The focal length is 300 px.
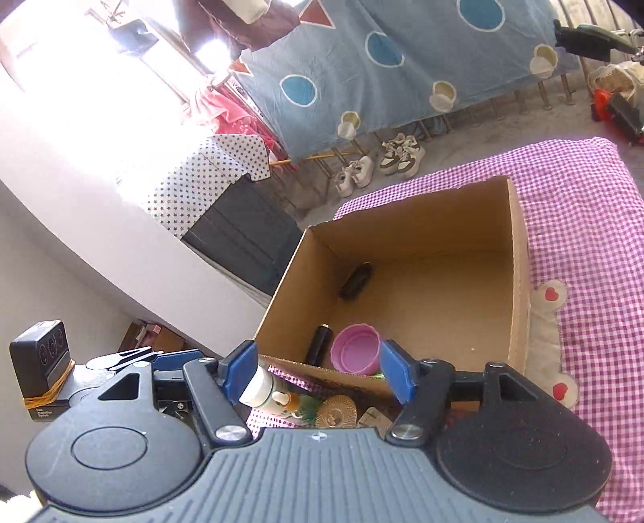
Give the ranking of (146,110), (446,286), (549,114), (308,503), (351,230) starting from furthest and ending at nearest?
(146,110), (549,114), (351,230), (446,286), (308,503)

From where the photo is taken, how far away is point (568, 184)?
29.3 cm

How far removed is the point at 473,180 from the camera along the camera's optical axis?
17.11 inches

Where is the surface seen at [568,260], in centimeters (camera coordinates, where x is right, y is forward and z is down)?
(28.3, 25.6, -1.5)

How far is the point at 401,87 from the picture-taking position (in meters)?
1.211

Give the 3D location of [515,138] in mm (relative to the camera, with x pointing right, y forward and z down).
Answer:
(875, 1042, -612)

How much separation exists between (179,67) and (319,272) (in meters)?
2.075

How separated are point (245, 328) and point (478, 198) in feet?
3.396

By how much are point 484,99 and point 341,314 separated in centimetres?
133.2

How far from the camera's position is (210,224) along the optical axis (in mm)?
1164

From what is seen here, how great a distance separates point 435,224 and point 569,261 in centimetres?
17.6

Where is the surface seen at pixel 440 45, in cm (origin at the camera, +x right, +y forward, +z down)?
(52.9, 96.3, -100.9)

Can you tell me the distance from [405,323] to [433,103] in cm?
132.0

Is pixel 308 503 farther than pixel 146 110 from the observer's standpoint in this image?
No

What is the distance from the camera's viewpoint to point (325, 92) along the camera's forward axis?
1374 millimetres

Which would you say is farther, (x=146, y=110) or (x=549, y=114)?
(x=146, y=110)

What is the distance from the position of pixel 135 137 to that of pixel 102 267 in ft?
3.738

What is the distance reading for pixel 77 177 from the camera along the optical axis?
708 millimetres

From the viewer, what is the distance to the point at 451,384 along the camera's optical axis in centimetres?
7.9

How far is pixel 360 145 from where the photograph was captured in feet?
5.422

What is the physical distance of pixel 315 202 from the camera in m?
1.768

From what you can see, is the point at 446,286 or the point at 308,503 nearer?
the point at 308,503

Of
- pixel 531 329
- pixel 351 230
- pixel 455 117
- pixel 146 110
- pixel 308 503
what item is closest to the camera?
pixel 308 503
